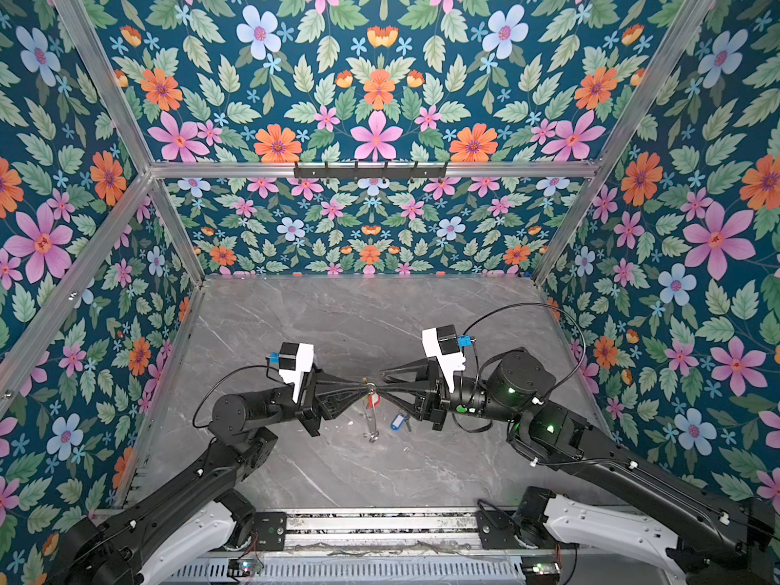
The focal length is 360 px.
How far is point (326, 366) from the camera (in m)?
1.013
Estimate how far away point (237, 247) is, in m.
1.175
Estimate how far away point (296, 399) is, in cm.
53.7
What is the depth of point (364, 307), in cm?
115.2
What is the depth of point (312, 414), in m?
0.517
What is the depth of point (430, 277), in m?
1.251
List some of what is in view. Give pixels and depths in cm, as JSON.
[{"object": "black hook rail", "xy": [386, 173], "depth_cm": 94.1}]
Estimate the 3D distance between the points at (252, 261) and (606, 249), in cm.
105.4
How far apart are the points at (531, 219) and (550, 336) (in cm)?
36.5
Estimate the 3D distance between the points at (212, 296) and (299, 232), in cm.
36.1
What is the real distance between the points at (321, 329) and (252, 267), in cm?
35.5
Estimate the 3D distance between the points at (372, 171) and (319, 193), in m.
0.176
